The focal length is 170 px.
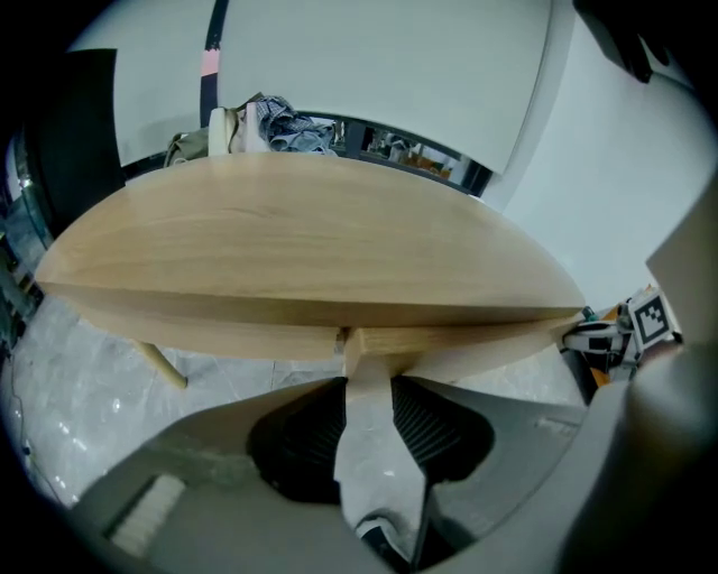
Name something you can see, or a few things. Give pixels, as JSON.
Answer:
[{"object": "tabletop", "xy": [303, 241]}]

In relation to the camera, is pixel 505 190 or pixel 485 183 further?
pixel 485 183

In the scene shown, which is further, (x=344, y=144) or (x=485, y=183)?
(x=485, y=183)

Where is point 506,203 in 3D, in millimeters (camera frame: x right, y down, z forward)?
(893, -536, 790)

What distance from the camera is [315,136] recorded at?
0.577 m

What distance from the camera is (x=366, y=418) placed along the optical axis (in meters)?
0.381

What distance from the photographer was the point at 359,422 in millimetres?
372

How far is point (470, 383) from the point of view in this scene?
492mm

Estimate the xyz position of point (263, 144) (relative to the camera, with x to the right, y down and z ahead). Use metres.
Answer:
(-0.374, -0.551, 0.464)

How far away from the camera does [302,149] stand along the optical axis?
572mm

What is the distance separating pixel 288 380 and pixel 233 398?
16.0 centimetres

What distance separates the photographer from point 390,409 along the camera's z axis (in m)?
0.406

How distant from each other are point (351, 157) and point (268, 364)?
1.024 m

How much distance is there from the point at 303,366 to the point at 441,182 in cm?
130.1

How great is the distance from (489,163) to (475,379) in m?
1.161

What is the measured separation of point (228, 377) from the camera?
0.366m

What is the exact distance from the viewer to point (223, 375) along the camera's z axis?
0.365 metres
